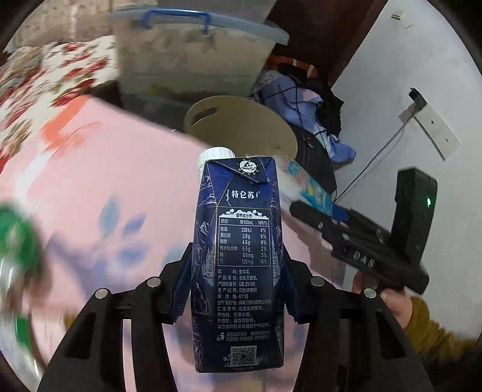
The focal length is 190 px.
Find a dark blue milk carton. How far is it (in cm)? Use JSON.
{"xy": [238, 259], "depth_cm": 8.8}
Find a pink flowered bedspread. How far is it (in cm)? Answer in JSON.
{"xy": [121, 181], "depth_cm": 18.9}
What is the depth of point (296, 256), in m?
0.205
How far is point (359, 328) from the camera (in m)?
0.048
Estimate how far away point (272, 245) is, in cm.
9.3
